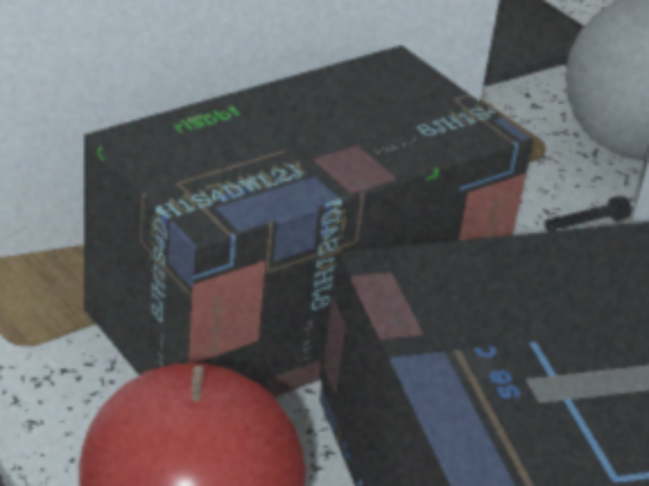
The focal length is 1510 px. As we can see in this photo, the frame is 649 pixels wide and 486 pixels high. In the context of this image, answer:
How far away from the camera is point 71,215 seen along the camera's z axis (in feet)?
1.77

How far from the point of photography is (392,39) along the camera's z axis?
548mm

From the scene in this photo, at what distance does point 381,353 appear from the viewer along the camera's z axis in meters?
0.43

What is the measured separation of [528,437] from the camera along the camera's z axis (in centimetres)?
40.2

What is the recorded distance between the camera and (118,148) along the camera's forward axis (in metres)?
0.47
